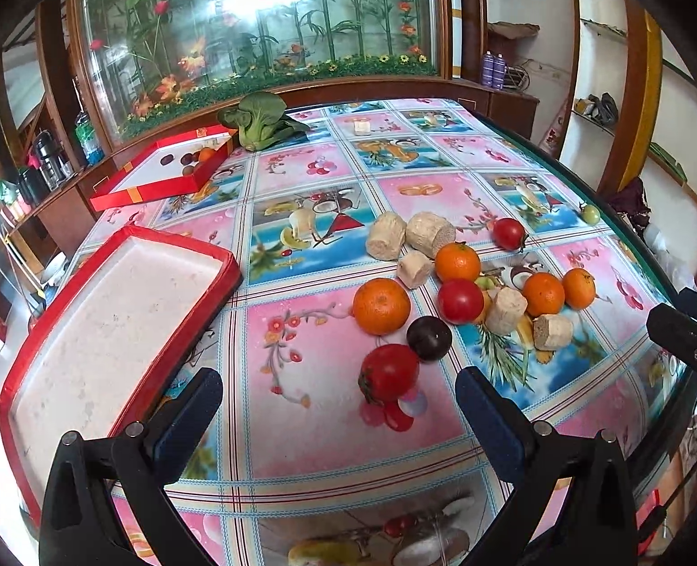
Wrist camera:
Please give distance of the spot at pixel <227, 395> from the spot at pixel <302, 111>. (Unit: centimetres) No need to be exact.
61 cm
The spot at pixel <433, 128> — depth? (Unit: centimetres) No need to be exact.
45 cm
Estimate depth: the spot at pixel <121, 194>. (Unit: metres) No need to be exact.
0.32 m
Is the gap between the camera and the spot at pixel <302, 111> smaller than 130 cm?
yes
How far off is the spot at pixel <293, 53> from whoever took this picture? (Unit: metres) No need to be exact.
0.95 m
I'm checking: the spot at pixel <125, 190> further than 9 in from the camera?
yes
